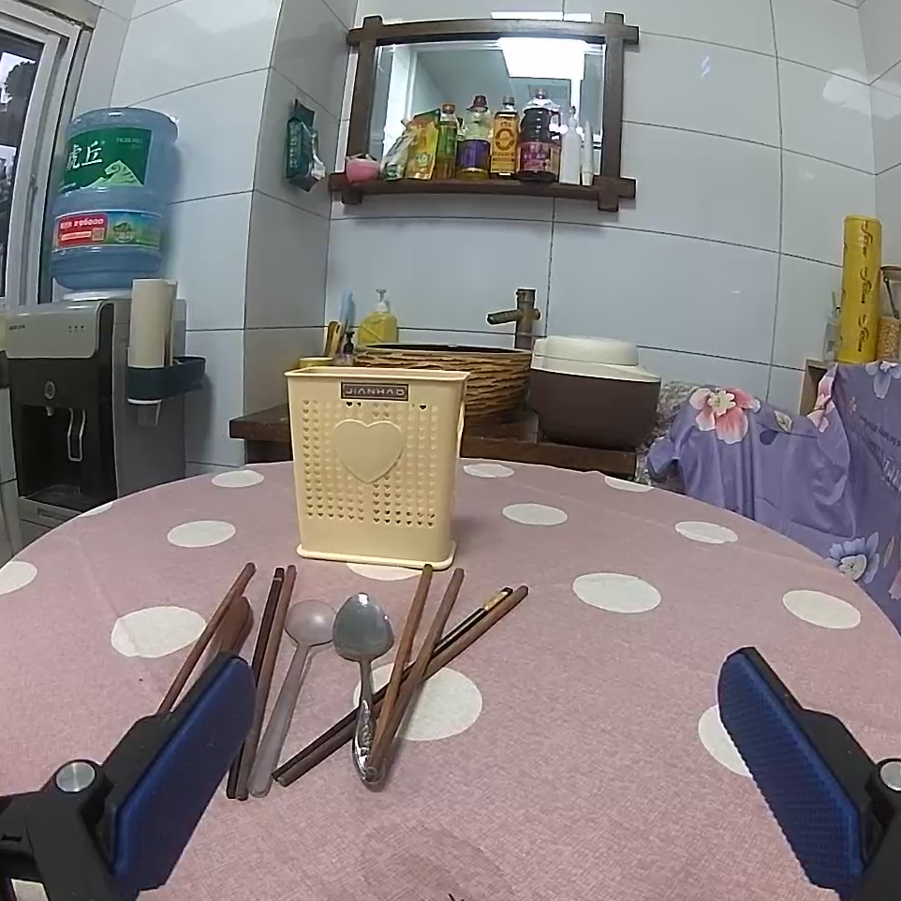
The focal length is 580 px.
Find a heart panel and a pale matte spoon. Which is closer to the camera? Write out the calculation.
Heart panel: at (378, 465), depth: about 44.3 cm
Pale matte spoon: at (299, 672), depth: about 30.7 cm
Depths: 30.7 < 44.3
Closer: pale matte spoon
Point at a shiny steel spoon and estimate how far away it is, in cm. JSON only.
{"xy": [365, 662], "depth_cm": 32.1}
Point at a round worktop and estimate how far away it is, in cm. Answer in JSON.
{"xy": [625, 821], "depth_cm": 21.2}
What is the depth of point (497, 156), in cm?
122.0
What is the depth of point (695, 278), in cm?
130.7
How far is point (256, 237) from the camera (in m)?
1.07
